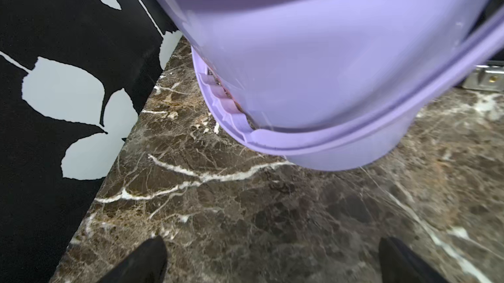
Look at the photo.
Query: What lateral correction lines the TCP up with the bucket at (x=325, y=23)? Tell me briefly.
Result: Best guess: 18 mm right.
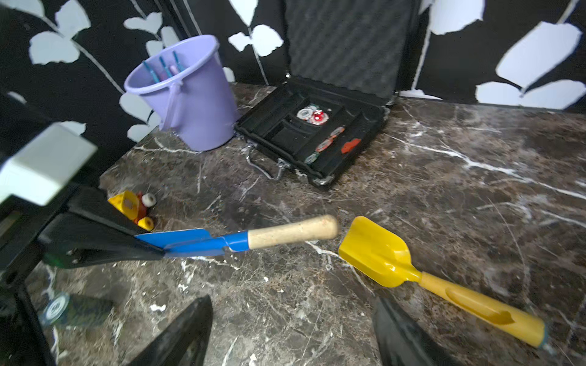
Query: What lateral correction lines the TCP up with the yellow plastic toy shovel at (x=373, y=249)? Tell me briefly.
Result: Best guess: 111 mm right.
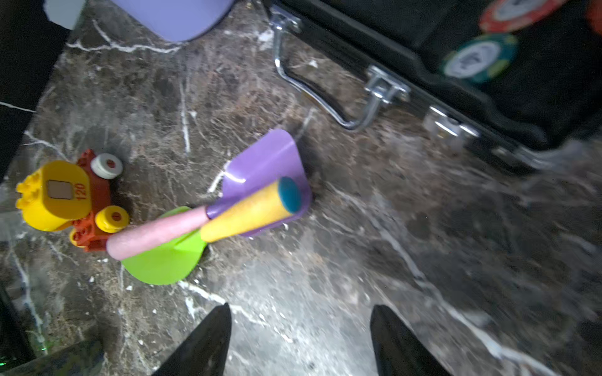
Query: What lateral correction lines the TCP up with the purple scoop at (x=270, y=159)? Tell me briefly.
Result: Best guess: 25 mm left.
